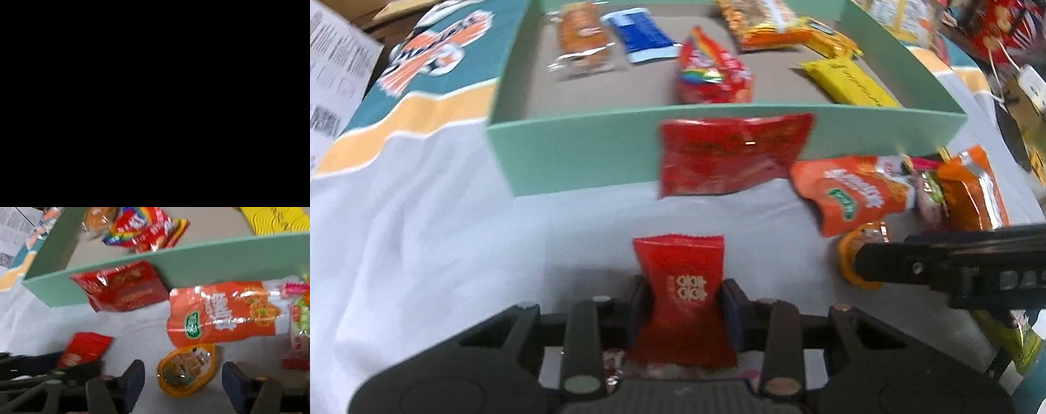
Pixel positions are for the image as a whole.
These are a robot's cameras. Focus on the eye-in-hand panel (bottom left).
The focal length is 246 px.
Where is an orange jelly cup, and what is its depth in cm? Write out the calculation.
Pixel: (186, 370)
Edges: (185, 347), (194, 393)
Apparent size = √((194 − 185)² + (393 − 347)²) = 47 px
Real size ≈ 3.6 cm
Distance = focal length × real size ÷ apparent size = 246 × 3.6 ÷ 47 = 18.8 cm
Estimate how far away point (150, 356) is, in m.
0.209
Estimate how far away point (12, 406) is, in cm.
6.2
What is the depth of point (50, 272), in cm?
29.8
